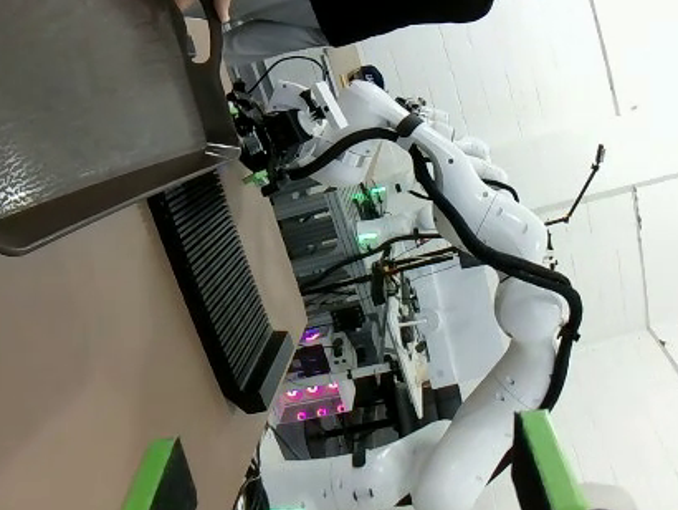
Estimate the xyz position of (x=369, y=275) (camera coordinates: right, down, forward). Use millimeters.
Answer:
(129, 87, 2531)

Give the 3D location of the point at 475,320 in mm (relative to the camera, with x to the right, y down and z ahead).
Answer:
(612, 291, 2634)

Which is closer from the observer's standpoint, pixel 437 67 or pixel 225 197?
pixel 225 197

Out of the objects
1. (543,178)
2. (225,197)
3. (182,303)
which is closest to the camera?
(182,303)

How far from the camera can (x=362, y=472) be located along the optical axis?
98.3 centimetres

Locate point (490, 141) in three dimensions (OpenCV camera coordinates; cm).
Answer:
(103.7, -77.9, 398.3)

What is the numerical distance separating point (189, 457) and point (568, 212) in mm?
3918

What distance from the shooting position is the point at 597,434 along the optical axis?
3423mm

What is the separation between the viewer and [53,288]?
0.463 m

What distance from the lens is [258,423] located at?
2.654 ft

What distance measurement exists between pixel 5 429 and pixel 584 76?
4.114 metres

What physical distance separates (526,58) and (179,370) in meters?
3.736

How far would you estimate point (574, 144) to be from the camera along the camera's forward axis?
12.850ft

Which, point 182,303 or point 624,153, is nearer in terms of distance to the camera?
point 182,303

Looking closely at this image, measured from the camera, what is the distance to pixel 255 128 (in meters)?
0.896

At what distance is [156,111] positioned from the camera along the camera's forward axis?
50.2 centimetres

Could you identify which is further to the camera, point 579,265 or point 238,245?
point 579,265

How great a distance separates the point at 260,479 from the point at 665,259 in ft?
13.370

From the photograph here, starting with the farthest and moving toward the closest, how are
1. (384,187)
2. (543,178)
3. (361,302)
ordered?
1. (543,178)
2. (384,187)
3. (361,302)

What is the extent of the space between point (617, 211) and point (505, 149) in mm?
966

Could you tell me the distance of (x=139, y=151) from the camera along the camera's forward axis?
46.9cm

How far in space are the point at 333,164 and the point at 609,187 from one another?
3.643 m

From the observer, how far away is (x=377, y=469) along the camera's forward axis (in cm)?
98.4
